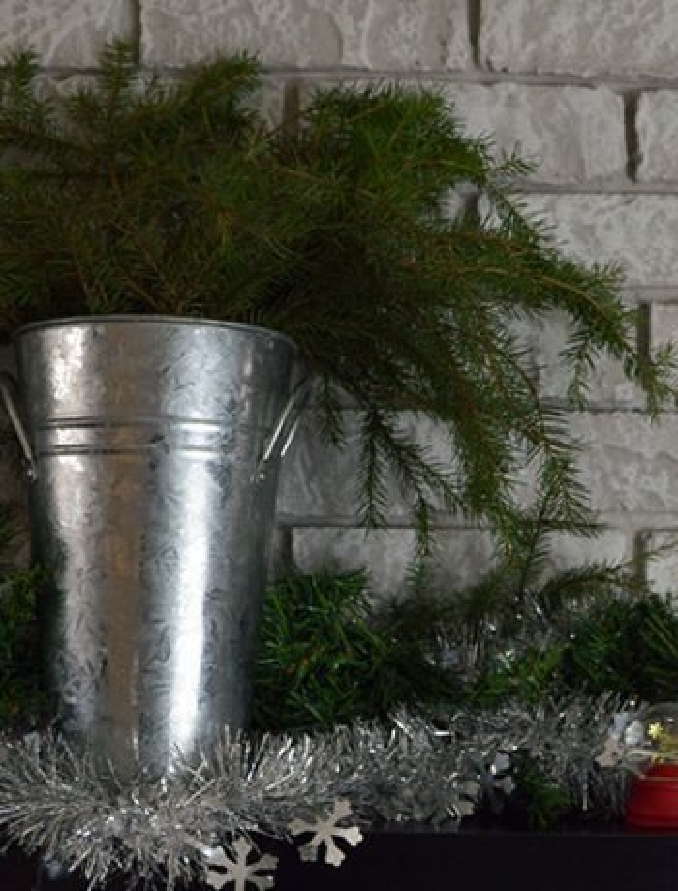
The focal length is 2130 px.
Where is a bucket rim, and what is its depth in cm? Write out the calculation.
Location: (154, 320)
Edge pixels: (14, 332), (297, 345)
Size in pixels = √((297 - 14)² + (345 - 332)²) = 283 px
True size ≈ 17.2 cm
Depth = focal length × true size / size in pixels = 2130 × 17.2 / 283 = 129.5 cm
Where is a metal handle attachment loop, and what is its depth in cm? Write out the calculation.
Location: (285, 427)
Edge pixels: (258, 479), (308, 378)
Size in pixels = √((308 - 258)² + (479 - 378)²) = 113 px
True size ≈ 7.3 cm
Depth = focal length × true size / size in pixels = 2130 × 7.3 / 113 = 137.6 cm
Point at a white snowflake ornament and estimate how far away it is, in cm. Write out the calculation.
Location: (328, 835)
Edge pixels: (299, 849), (355, 826)
Size in pixels = √((355 - 299)² + (849 - 826)²) = 61 px
True size ≈ 3.5 cm
Depth = focal length × true size / size in pixels = 2130 × 3.5 / 61 = 122.2 cm
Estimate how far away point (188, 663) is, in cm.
129.9
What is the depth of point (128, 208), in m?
1.313
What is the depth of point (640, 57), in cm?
154.1
